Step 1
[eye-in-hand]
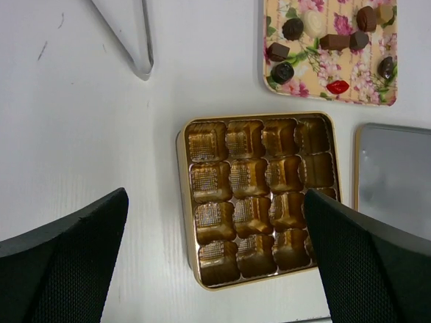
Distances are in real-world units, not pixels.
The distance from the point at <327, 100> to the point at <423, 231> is 25.5 centimeters.
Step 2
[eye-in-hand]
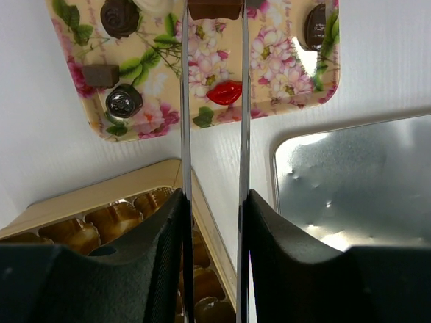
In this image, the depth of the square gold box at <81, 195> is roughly 26.4 centimeters.
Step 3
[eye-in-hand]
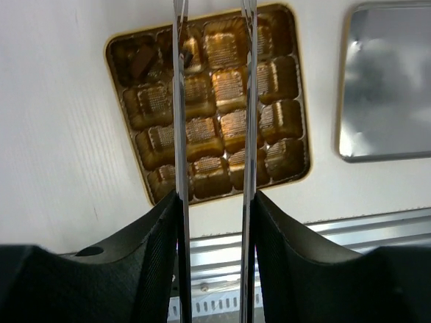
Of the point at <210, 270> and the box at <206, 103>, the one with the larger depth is the point at <210, 270>.
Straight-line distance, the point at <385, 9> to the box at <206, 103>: 22.9 centimeters.
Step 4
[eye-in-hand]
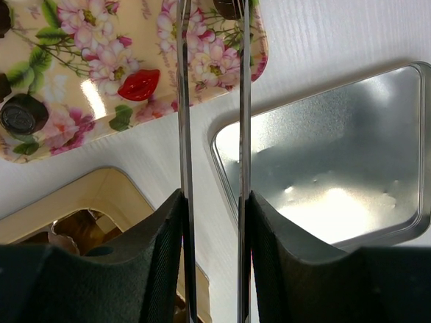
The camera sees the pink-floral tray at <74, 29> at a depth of 19.1 centimeters.
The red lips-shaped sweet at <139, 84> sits 20.5 centimeters from the camera.
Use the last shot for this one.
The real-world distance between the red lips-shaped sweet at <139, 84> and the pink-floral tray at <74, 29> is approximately 5.3 centimeters.
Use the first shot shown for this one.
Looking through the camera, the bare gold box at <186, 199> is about 30.0 centimeters away.
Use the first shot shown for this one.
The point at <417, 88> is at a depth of 44.3 centimeters.
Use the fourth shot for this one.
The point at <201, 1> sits 19.0 centimeters from the camera.
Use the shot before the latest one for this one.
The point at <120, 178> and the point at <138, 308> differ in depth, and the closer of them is the point at <138, 308>.
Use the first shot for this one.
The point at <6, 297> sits 6.5 centimeters from the camera.
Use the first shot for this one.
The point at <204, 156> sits 34.6 centimeters from the camera.
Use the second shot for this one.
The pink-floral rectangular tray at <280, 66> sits 24.2 centimeters from the camera.
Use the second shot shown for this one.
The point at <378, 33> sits 23.5 centimeters from the camera.
